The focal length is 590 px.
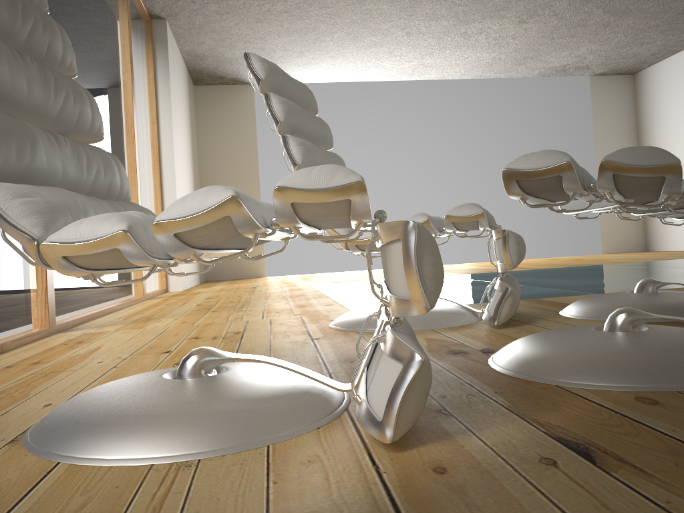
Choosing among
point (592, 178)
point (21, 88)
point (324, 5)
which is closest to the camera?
point (21, 88)

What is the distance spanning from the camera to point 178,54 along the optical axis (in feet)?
19.7

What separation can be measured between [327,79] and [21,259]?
5.80 meters

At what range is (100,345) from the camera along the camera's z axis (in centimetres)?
199

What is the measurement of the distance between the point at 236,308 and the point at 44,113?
2.10m

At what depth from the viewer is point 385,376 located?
0.81 m

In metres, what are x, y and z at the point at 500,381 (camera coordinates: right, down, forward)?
(0.30, 0.27, 1.13)

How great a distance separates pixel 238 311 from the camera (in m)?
2.93

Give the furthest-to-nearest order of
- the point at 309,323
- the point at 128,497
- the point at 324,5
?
the point at 324,5 > the point at 309,323 > the point at 128,497

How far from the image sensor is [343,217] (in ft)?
2.80

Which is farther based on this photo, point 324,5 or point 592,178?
point 324,5

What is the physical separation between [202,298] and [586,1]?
4424mm

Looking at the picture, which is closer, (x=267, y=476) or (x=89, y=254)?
(x=267, y=476)

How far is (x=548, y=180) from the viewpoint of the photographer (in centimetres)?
107

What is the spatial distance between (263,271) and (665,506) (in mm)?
7015

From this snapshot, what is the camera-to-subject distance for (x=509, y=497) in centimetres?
61

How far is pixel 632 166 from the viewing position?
3.22ft

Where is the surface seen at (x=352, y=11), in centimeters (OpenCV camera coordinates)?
(9, -208, 541)

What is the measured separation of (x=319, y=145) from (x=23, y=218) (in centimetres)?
167

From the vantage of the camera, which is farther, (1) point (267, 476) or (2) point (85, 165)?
(2) point (85, 165)

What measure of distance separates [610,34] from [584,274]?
366cm

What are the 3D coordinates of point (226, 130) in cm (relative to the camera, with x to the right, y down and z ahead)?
(-146, -136, 745)

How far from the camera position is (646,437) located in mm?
768
